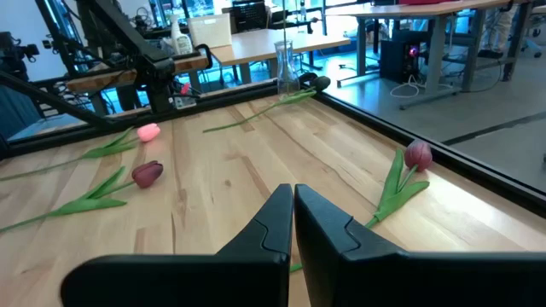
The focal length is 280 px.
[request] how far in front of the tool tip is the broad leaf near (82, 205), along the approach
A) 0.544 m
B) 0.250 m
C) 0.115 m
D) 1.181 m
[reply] B
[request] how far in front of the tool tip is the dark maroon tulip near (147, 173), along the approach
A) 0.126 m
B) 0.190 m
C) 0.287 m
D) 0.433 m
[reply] C
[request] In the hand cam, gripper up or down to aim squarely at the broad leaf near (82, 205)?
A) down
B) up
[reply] A
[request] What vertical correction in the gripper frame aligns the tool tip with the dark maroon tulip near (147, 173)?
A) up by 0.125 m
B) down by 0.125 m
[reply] B
